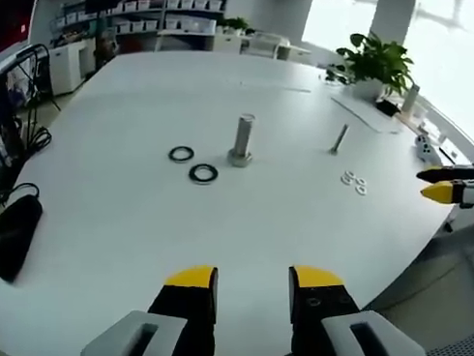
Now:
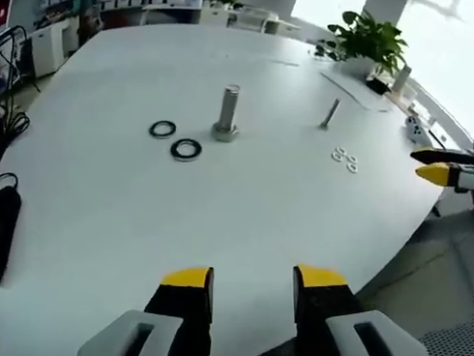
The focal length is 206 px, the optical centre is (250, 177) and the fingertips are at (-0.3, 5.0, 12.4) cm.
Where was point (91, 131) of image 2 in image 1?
[110, 151]
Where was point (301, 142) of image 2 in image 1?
[312, 166]
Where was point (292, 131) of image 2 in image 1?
[304, 155]
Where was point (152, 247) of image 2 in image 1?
[166, 258]
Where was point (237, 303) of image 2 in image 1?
[239, 307]
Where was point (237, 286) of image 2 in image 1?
[243, 294]
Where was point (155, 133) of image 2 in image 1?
[174, 157]
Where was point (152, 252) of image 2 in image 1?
[165, 263]
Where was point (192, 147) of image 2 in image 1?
[209, 172]
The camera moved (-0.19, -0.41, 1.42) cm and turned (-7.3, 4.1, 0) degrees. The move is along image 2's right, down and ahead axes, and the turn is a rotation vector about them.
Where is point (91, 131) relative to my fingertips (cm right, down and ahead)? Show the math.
In image 1: (110, 151)
Lens distortion: too large to triangulate
Depth ~ 21.0 cm
Right of the camera ~ -21.4 cm
Down from the camera ~ -6.2 cm
Offset = (right, down, depth) - fingertips = (-21.4, -6.2, 21.0) - (-0.3, 5.0, 12.4) = (-21.1, -11.2, 8.6) cm
Would closing now pinch that exact spot? no
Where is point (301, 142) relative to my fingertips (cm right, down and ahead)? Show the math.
In image 1: (312, 166)
Lens distortion: small
Without the rotation = (312, 166) rotated by (7.3, -4.1, 0) degrees = (297, 140)
Parallax in x = 297 - 301 = -4 px, too small to triangulate
Depth ~ 29.8 cm
Right of the camera ~ 7.6 cm
Down from the camera ~ -5.2 cm
Offset = (right, down, depth) - fingertips = (7.6, -5.2, 29.8) - (-0.3, 5.0, 12.4) = (7.9, -10.2, 17.4) cm
Would closing now pinch that exact spot? no
